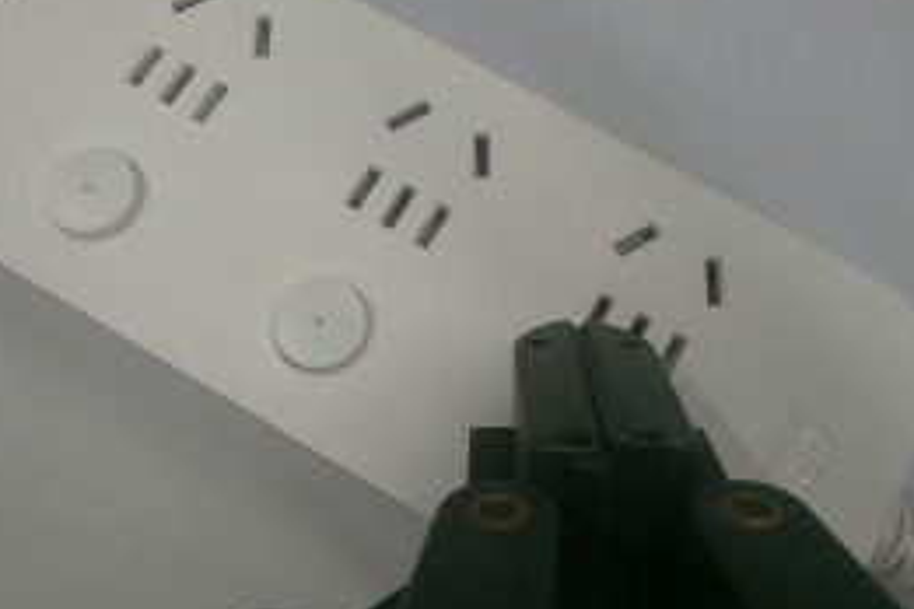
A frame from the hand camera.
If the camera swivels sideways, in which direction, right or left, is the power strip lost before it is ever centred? Right
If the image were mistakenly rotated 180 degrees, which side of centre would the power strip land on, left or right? Right
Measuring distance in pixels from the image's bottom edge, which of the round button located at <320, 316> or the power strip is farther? The power strip
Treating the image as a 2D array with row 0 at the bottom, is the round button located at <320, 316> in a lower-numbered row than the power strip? Yes
